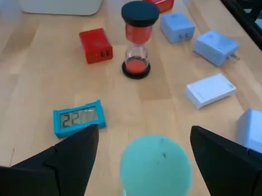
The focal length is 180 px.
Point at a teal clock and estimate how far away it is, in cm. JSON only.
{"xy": [79, 118], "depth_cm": 22.7}
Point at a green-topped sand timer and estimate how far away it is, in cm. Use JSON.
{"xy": [155, 160], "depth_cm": 11.0}
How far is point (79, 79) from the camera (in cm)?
28.3
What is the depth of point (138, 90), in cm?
26.8
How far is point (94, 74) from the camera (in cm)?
28.9
